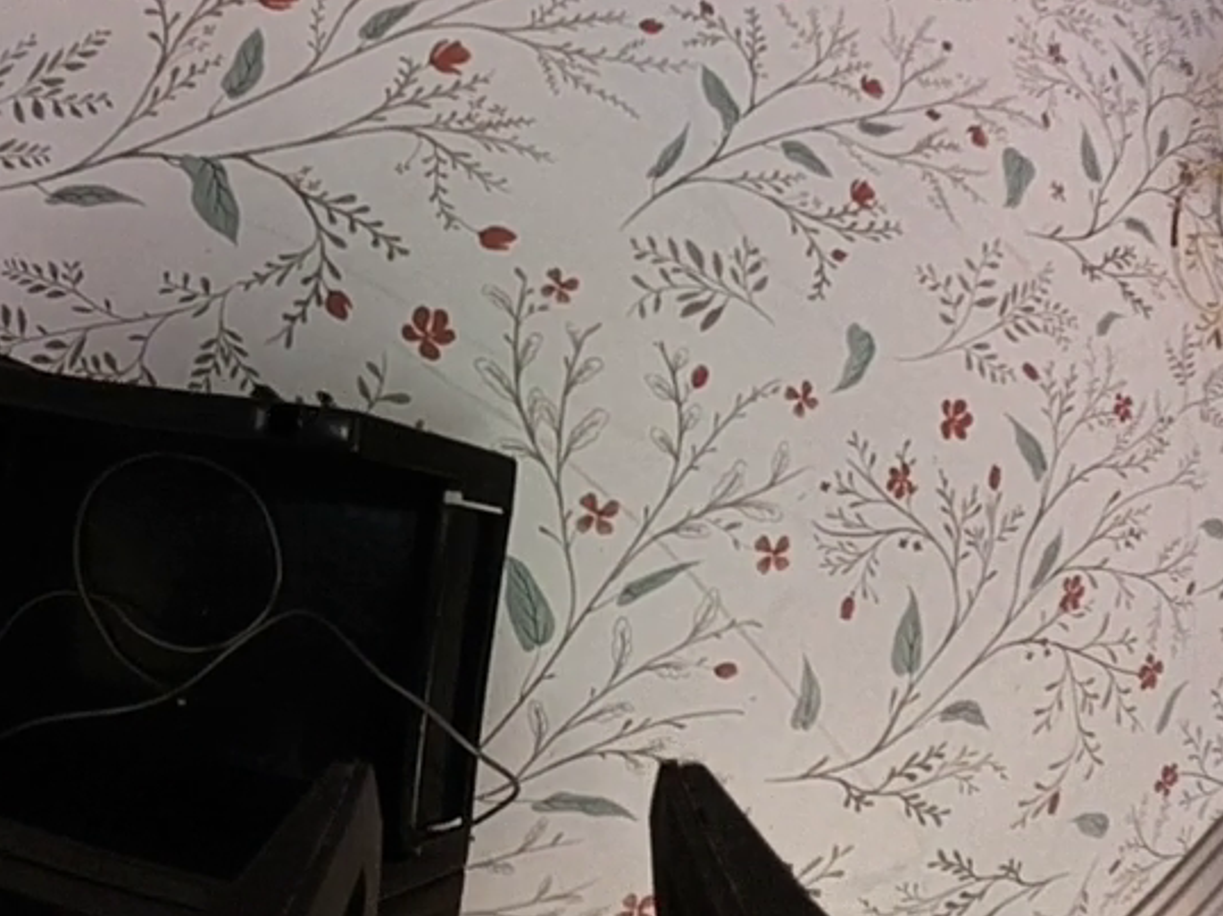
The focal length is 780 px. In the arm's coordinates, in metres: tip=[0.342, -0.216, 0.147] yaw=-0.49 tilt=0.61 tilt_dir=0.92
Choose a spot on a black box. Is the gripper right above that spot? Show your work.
Black box: at (453, 621)
Where the gripper would land: (471, 664)
Gap right in the image ≈ -0.005 m
Gap up in the image ≈ 0.012 m
Image right, in the arm's axes = (cos(yaw), sin(yaw)) = (cos(-0.49), sin(-0.49)) = (0.882, -0.471)
Image up, in the arm's axes = (-sin(yaw), cos(yaw)) = (0.471, 0.882)
Move = gap right · image right + gap up · image up = -0.005 · (0.882, -0.471) + 0.012 · (0.471, 0.882) = (0.001, 0.013) m
Goal = tip + move = (0.342, -0.216) + (0.001, 0.013) = (0.343, -0.203) m
Distance to move = √(0.001² + 0.013²) = 0.013 m
Lined up (within 0.02 m)? 0.013 < 0.02, so yes
